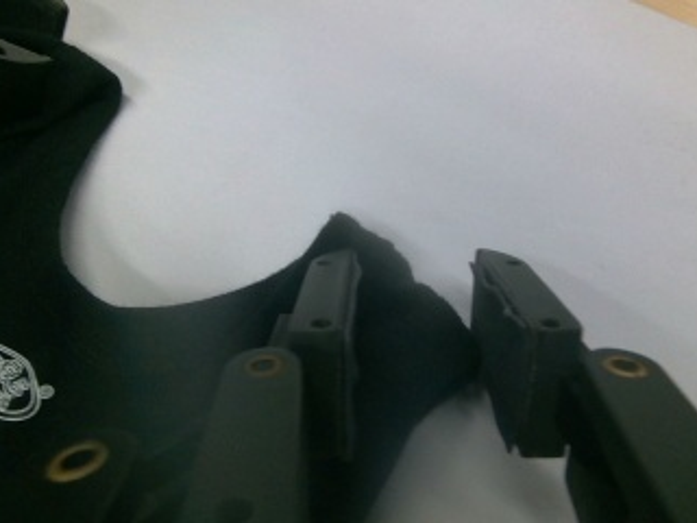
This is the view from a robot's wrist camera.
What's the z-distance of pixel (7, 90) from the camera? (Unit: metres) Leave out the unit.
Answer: 0.129
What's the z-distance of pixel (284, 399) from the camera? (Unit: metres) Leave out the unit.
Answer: 0.061
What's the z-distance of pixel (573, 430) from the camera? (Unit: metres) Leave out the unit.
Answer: 0.066
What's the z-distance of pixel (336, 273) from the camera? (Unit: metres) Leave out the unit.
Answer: 0.089
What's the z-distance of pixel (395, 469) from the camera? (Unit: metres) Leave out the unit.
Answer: 0.086
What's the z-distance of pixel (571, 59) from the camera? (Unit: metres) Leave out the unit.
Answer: 0.144
